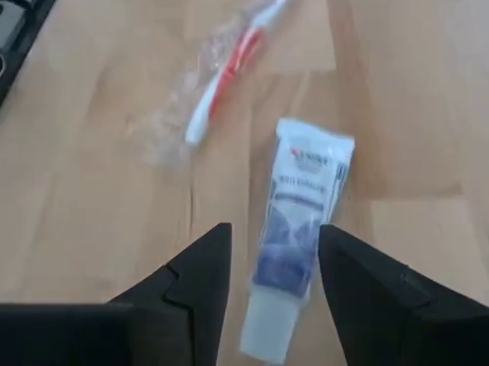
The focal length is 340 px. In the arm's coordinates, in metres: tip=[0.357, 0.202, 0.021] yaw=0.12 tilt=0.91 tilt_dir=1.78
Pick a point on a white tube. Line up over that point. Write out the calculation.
White tube: pixel (296, 218)
Spot straight below the gripper: (282, 246)
Offset right in the picture ~ 0.005 m
Offset up in the picture ~ 0.011 m
Picture right, in the arm's axes = (cos(yaw), sin(yaw)) = (cos(0.12), sin(0.12)) = (0.993, 0.120)
Picture up, in the arm's axes = (-sin(yaw), cos(yaw)) = (-0.120, 0.993)
Move = offset right * picture right + offset up * picture up = 0.005 * (0.993, 0.120) + 0.011 * (-0.120, 0.993) = (0.004, 0.012) m
Goal = tip + move = (0.357, 0.202) + (0.004, 0.012) = (0.361, 0.214) m
Length of the move = sqrt(0.004**2 + 0.012**2) = 0.013 m
Already lined up (within 0.02 m)? 0.013 < 0.02, so yes
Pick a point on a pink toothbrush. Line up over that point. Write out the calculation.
Pink toothbrush: pixel (225, 75)
Spot straight below the gripper: (282, 246)
Offset right in the picture ~ -0.026 m
Offset up in the picture ~ 0.102 m
Picture right, in the arm's axes = (cos(yaw), sin(yaw)) = (cos(0.12), sin(0.12)) = (0.993, 0.120)
Picture up, in the arm's axes = (-sin(yaw), cos(yaw)) = (-0.120, 0.993)
Move = offset right * picture right + offset up * picture up = -0.026 * (0.993, 0.120) + 0.102 * (-0.120, 0.993) = (-0.038, 0.098) m
Goal = tip + move = (0.357, 0.202) + (-0.038, 0.098) = (0.319, 0.300) m
Length of the move = sqrt((-0.038)**2 + 0.098**2) = 0.105 m
Already lined up (within 0.02 m)? 0.105 >= 0.02, so no
